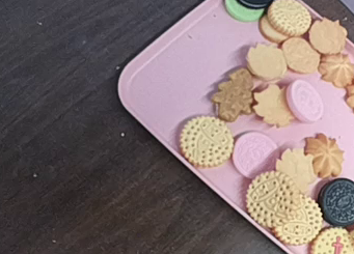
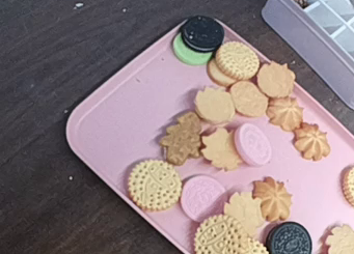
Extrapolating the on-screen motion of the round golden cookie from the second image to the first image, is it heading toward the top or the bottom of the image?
the top
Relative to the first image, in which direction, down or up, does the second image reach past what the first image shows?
up
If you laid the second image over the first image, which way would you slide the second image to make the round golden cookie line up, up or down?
up
